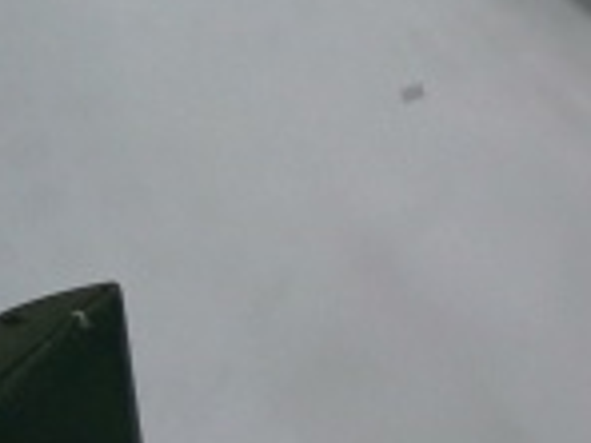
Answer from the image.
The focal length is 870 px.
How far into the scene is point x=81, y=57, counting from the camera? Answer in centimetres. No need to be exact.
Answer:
The camera is 25 cm from point x=81, y=57.
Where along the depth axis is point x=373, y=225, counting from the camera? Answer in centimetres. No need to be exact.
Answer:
20 cm.
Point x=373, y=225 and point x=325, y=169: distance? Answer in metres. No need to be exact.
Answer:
About 0.02 m.
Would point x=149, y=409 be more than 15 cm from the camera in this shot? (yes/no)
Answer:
yes
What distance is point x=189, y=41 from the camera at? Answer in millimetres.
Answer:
Depth: 243 mm.
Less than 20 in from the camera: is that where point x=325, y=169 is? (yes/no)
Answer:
yes
